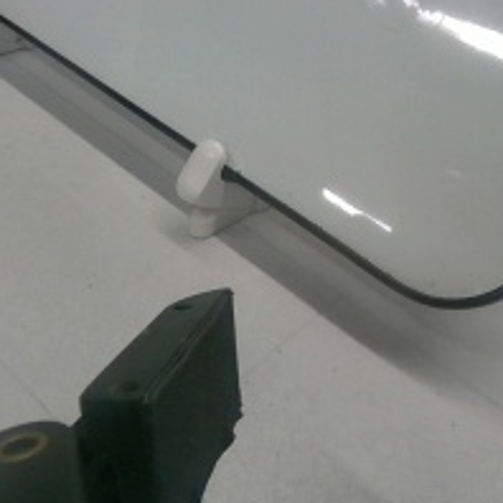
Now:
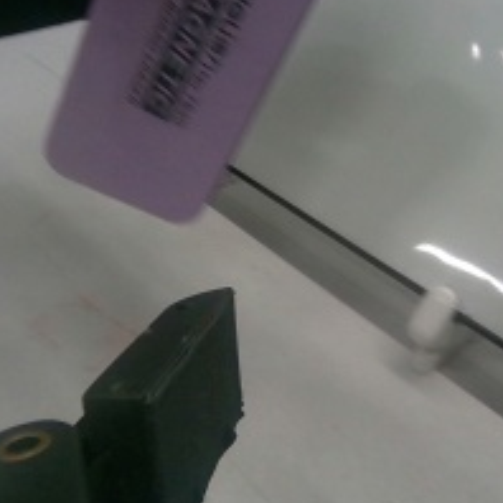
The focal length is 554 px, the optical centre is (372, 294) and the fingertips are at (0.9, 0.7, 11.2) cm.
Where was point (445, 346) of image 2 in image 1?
[218, 206]
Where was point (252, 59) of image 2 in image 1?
out of view
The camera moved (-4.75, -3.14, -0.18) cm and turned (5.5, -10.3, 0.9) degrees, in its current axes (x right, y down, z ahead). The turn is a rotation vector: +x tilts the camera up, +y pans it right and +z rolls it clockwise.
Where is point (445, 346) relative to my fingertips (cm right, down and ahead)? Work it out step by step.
Same point in image 1: (218, 206)
Lens distortion: small
Corrected for the turn = (218, 206) rotated by (-5.5, 10.3, -0.9) degrees = (321, 264)
Parallax in x = 321 - 445 = -124 px
Pixels from centre = 321 - 372 = -51 px
Depth = (focal length * move right - pixels from centre * move ahead) / parallax = (554 * (-4.75) - (-51) * (-0.18)) / (-124) = (-2631.5 - 9.18) / (-124) = -2640.68 / (-124) = 21.3 cm
Right of the camera = (x - centre x) * depth / focal length = (445 - 372) * 21.3 / 554 = 2.8 cm
Down from the camera = (y - centre y) * depth / focal length = (346 - 294) * 21.3 / 554 = 2.0 cm
Offset = (right, down, depth) - fingertips = (2.8, 2.0, 21.3) - (0.9, 0.7, 11.2) = (1.9, 1.3, 10.1) cm
Between the fingers? no
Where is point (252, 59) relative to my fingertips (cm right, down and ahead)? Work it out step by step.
Same point in image 1: out of view, so can't triangulate
Depth by eye ≈ 14.9 cm
Right of the camera = (x - centre x) * depth / focal length = (252 - 372) * 14.9 / 554 = -3.2 cm
Down from the camera = (y - centre y) * depth / focal length = (59 - 294) * 14.9 / 554 = -6.3 cm
Offset = (right, down, depth) - fingertips = (-3.2, -6.3, 14.9) - (0.9, 0.7, 11.2) = (-4.1, -7.0, 3.7) cm
Between the fingers? no
